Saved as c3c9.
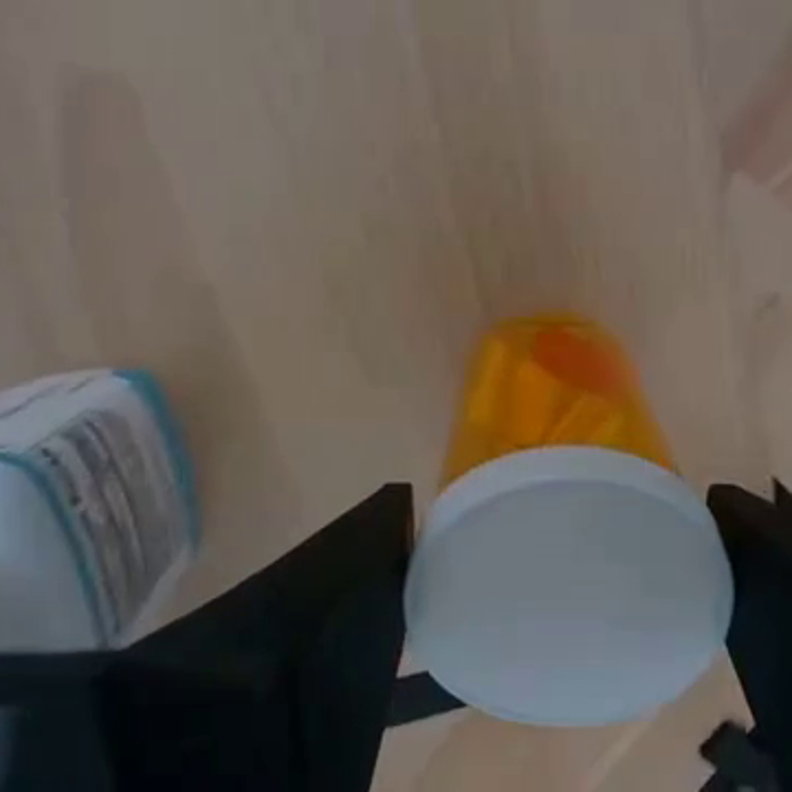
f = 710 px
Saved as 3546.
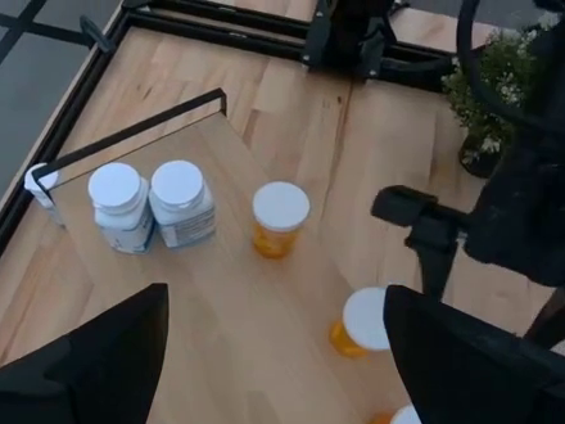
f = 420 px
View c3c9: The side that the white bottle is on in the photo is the left.
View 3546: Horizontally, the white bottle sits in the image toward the left.
